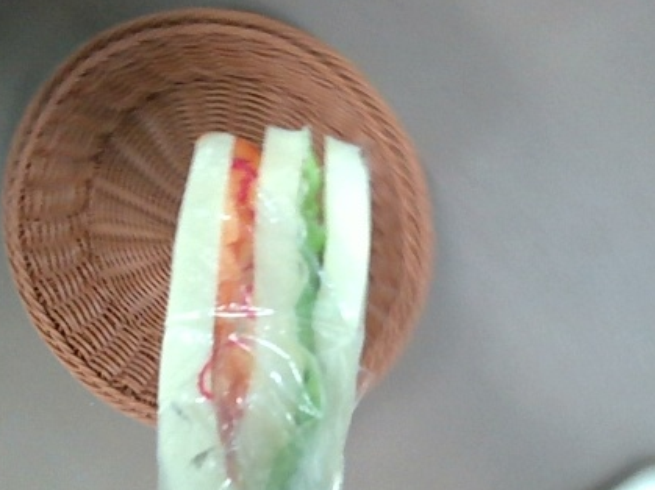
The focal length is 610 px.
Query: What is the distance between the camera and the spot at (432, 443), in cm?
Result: About 48.3 cm
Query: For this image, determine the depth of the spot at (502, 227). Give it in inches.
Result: About 17.6 in
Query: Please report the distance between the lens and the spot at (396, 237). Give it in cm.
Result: About 41.1 cm
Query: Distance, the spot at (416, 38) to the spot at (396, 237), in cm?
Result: About 14.2 cm
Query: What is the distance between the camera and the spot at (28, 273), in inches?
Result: About 16.8 in
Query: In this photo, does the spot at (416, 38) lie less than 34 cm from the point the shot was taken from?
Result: No
